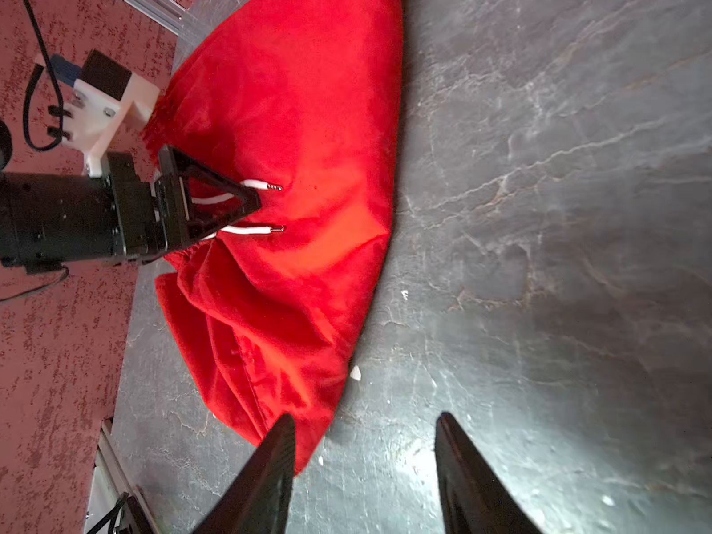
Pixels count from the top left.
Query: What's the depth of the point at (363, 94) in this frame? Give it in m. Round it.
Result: 0.19m
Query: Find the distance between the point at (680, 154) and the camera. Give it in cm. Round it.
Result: 11cm
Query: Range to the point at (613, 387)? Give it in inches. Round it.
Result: 4in
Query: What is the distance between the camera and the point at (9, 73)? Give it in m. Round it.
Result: 0.45m
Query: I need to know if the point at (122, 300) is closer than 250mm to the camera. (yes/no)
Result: No
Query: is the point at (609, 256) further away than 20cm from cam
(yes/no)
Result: No
